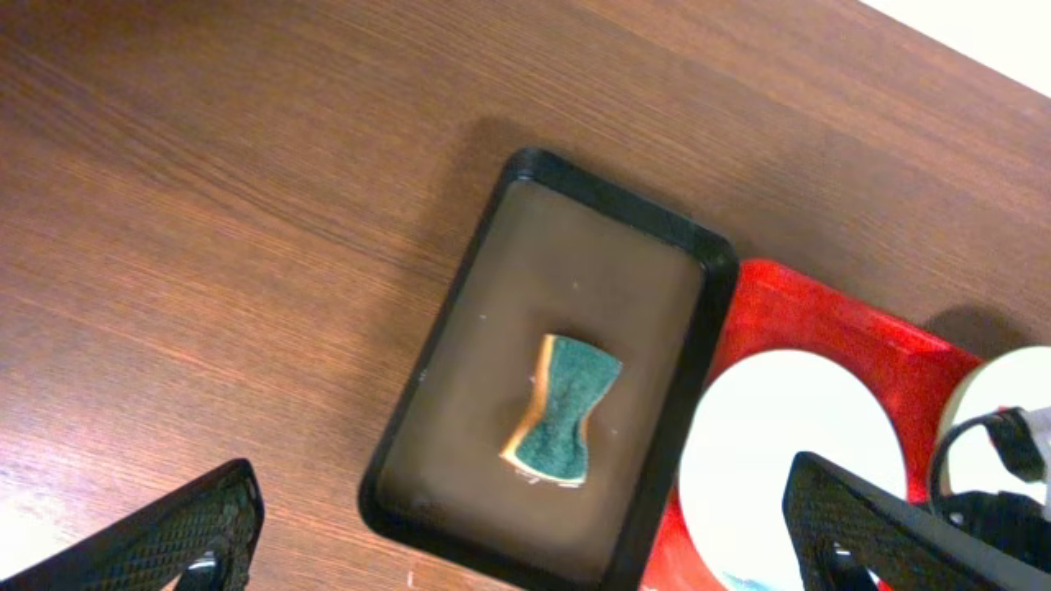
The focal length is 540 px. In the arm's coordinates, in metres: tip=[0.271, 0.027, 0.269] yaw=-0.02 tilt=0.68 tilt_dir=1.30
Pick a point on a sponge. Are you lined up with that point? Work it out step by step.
Sponge: pixel (578, 370)
Spot straight below the gripper: (443, 424)
Error right in the picture: about 0.090 m
Error up in the picture: about 0.038 m
Picture right, in the arm's axes = (cos(yaw), sin(yaw)) = (cos(-0.02), sin(-0.02)) = (1.000, -0.020)
Picture up, in the arm's axes = (-sin(yaw), cos(yaw)) = (0.020, 1.000)
Move = error right * picture right + error up * picture up = 0.090 * (1.000, -0.020) + 0.038 * (0.020, 1.000) = (0.091, 0.036) m
Target = tip + move = (0.271, 0.027) + (0.091, 0.036) = (0.362, 0.063) m
Length of the move = sqrt(0.091^2 + 0.036^2) = 0.098 m
Lined up (within 0.02 m)? 0.098 >= 0.02, so no
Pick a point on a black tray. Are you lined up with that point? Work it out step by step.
Black tray: pixel (534, 164)
Spot straight below the gripper: (443, 424)
Error right in the picture: about 0.057 m
Error up in the picture: about 0.186 m
Picture right, in the arm's axes = (cos(yaw), sin(yaw)) = (cos(-0.02), sin(-0.02)) = (1.000, -0.020)
Picture up, in the arm's axes = (-sin(yaw), cos(yaw)) = (0.020, 1.000)
Move = error right * picture right + error up * picture up = 0.057 * (1.000, -0.020) + 0.186 * (0.020, 1.000) = (0.061, 0.185) m
Target = tip + move = (0.271, 0.027) + (0.061, 0.185) = (0.332, 0.212) m
Length of the move = sqrt(0.061^2 + 0.185^2) = 0.195 m
Lined up (within 0.02 m)? 0.195 >= 0.02, so no
